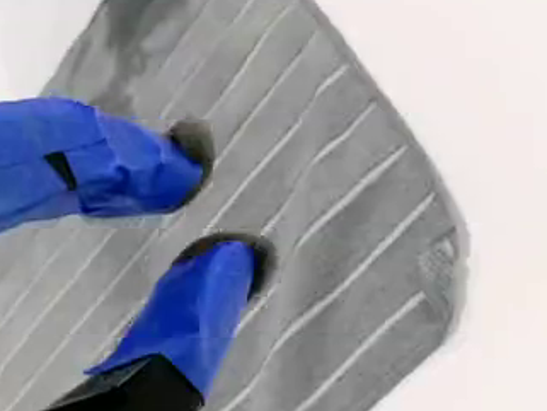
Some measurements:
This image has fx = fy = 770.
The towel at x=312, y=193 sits 29.8 centimetres from the camera.
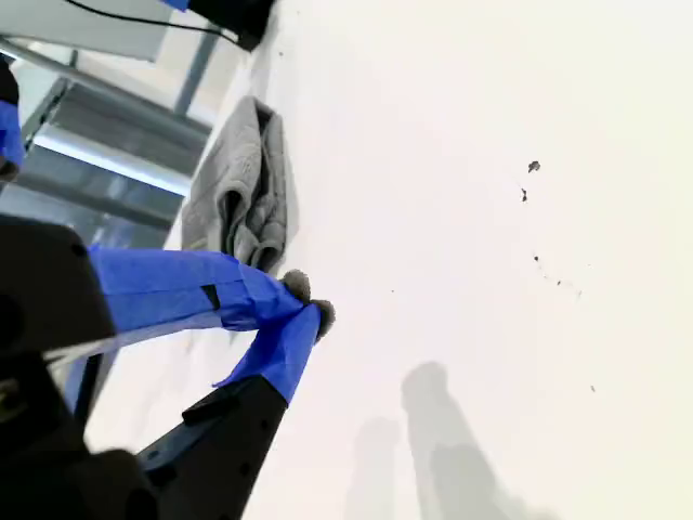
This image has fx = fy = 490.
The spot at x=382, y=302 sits 17.8 centimetres from the camera.
